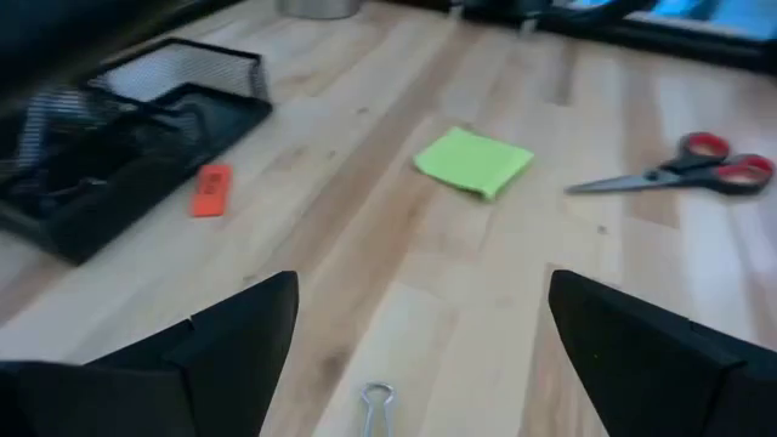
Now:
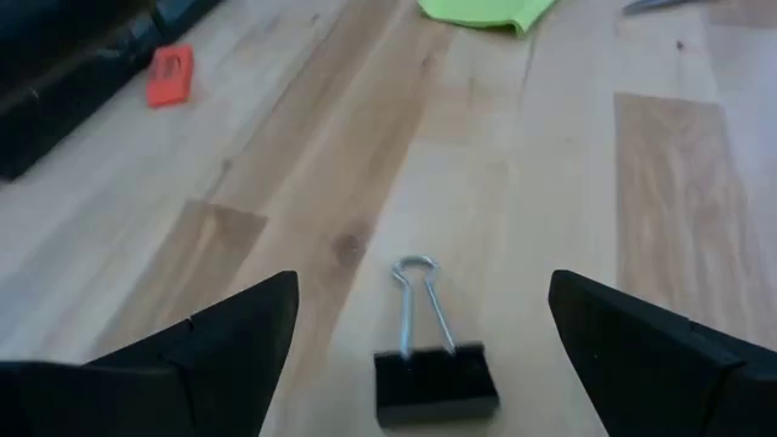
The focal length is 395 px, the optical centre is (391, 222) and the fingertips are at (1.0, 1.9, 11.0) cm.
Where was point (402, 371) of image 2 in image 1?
out of view
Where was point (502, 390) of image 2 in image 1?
out of view
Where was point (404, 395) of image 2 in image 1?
out of view
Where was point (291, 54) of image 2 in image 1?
[309, 185]
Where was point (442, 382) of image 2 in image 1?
out of view
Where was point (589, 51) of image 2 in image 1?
[534, 223]
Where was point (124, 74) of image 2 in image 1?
[176, 179]
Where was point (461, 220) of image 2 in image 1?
[418, 357]
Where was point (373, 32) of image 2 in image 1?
[375, 176]
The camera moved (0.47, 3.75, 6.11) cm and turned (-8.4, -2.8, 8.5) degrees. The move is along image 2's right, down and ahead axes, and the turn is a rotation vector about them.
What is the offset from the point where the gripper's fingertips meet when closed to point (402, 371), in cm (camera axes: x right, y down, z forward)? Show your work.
Same point in image 1: out of view, so can't triangulate
Estimated depth ≈ 11.0 cm
Right of the camera = (x − centre x) × depth / focal length = (402 − 391) × 11.0 / 395 = 0.3 cm
Down from the camera = (y − centre y) × depth / focal length = (371 − 222) × 11.0 / 395 = 4.1 cm
From the fingertips = (right, down, depth) − fingertips = (0.3, 4.1, 11.0) − (1.0, 1.9, 11.0) = (-0.7, 2.2, 0.0) cm
Is that point where the fingertips would close? no
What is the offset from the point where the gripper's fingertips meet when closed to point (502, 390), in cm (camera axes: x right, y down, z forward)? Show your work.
Same point in image 1: out of view, so can't triangulate
Estimated depth ≈ 11.6 cm
Right of the camera = (x − centre x) × depth / focal length = (502 − 391) × 11.6 / 395 = 3.3 cm
Down from the camera = (y − centre y) × depth / focal length = (390 − 222) × 11.6 / 395 = 4.9 cm
From the fingertips = (right, down, depth) − fingertips = (3.3, 4.9, 11.6) − (1.0, 1.9, 11.0) = (2.3, 3.0, 0.6) cm
Is that point where the fingertips would close? no
